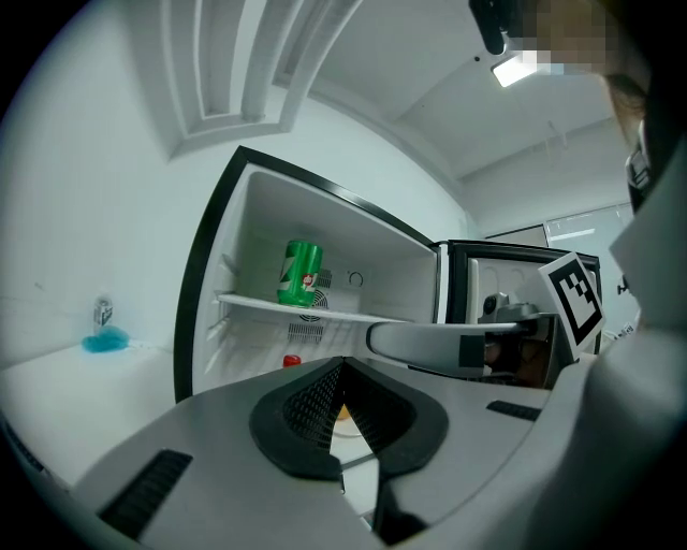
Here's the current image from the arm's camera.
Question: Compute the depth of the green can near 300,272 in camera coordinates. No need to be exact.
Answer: roughly 25 cm

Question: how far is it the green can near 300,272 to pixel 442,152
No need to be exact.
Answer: roughly 286 cm

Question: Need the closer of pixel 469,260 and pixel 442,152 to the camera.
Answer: pixel 469,260

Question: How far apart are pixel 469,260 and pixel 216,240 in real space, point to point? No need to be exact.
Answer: roughly 40 cm

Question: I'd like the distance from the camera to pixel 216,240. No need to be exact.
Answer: roughly 14 cm

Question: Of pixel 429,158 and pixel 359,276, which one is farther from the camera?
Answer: pixel 429,158

